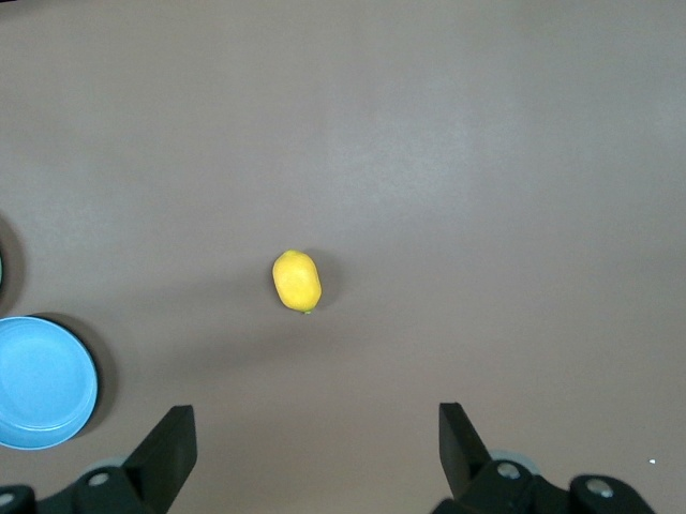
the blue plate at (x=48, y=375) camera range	60.3 centimeters
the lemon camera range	54.5 centimeters
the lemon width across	5.8 centimeters
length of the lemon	8.9 centimeters
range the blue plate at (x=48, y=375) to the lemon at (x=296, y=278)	40.3 centimeters
